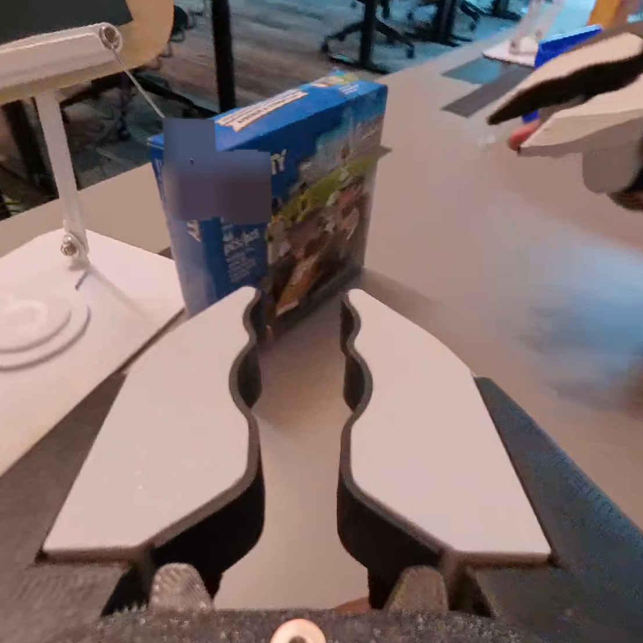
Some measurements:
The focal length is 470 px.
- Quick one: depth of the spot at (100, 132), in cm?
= 224.0
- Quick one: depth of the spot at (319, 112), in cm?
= 26.5
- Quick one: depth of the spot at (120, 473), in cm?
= 7.1
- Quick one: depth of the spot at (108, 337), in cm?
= 32.1
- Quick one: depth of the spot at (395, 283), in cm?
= 39.1
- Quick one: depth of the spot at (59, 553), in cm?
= 6.0
